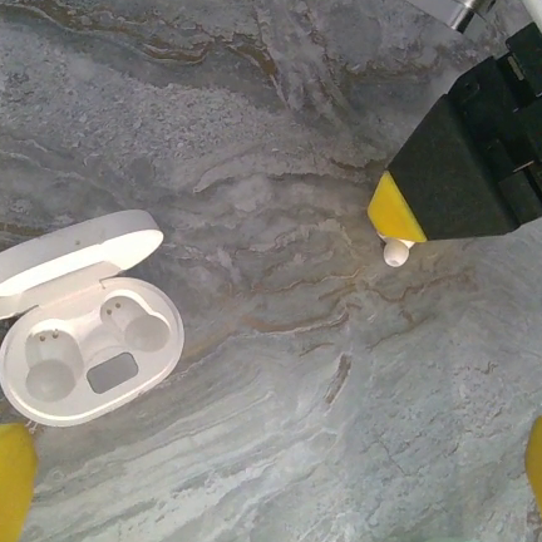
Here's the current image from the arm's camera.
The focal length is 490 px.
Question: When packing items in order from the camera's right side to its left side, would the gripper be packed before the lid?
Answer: yes

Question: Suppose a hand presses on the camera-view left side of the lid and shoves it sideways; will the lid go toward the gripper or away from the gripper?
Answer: toward the gripper

